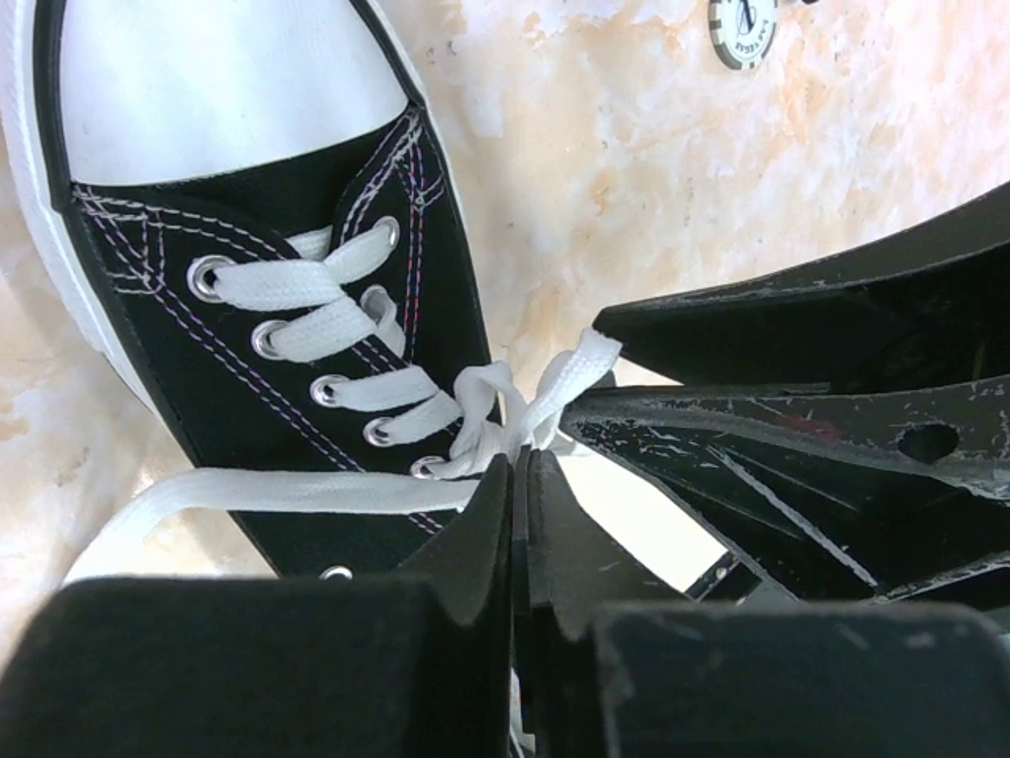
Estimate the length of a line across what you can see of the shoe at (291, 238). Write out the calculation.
Real span ≈ 9.1 cm
Edge pixels: (33, 238), (464, 238)
Span in pixels = 464 − 33 = 431 px
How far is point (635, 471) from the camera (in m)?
0.170
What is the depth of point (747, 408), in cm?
13.9
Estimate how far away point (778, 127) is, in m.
0.296
